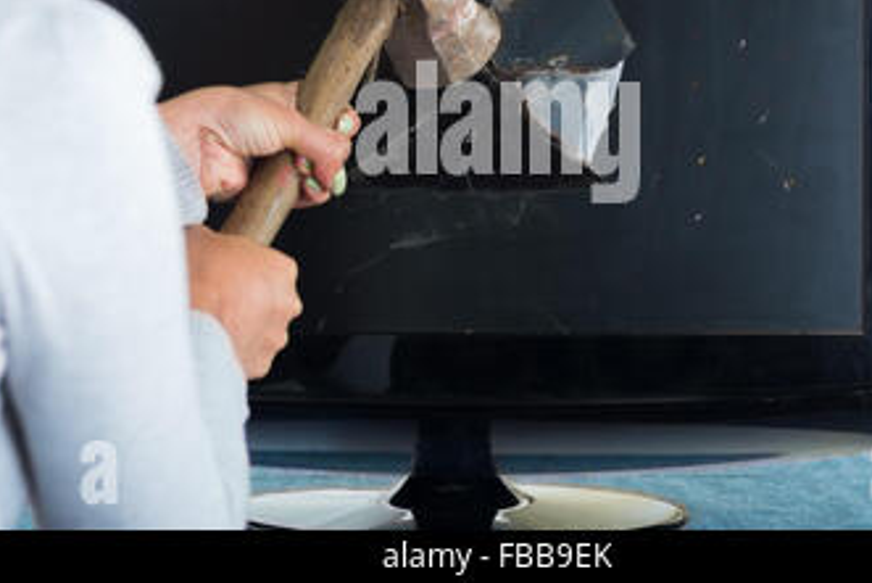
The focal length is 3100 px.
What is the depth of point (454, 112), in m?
1.928
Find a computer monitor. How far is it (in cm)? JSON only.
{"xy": [541, 259], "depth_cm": 190.9}
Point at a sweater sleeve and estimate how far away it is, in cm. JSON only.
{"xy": [106, 291], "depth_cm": 136.7}
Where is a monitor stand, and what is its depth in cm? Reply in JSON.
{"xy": [462, 497], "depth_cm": 196.1}
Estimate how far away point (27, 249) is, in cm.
134.3
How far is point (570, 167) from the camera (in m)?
1.913
